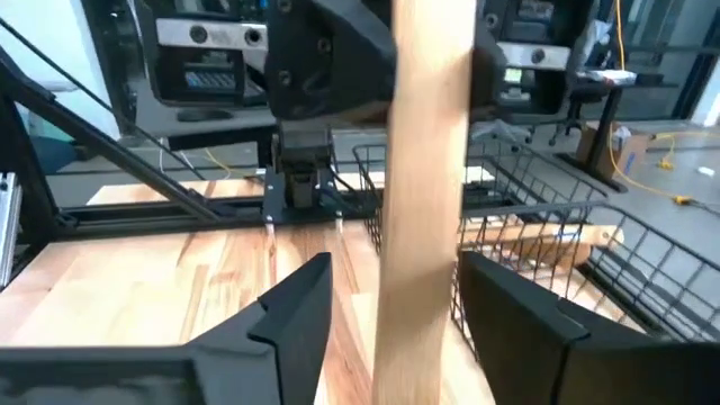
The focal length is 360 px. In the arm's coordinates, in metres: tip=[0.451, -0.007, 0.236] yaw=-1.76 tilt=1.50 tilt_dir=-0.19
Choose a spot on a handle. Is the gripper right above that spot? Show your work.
Handle: at (424, 214)
Going straight down, the gripper lands at: (401, 264)
Offset right in the picture ≈ 0.005 m
Offset up in the picture ≈ -0.004 m
Picture right, in the arm's axes = (cos(yaw), sin(yaw)) = (cos(-1.76), sin(-1.76)) = (-0.188, -0.982)
Picture up, in the arm's axes = (-sin(yaw), cos(yaw)) = (0.982, -0.188)
Move = offset right × picture right + offset up × picture up = 0.005 × (-0.188, -0.982) + (-0.004) × (0.982, -0.188) = (-0.005, -0.004) m
Target = tip + move = (0.451, -0.007) + (-0.005, -0.004) = (0.446, -0.011) m
Length of the move = √((-0.005)² + (-0.004)²) = 0.006 m
Lined up (within 0.02 m)? 0.006 < 0.02, so yes
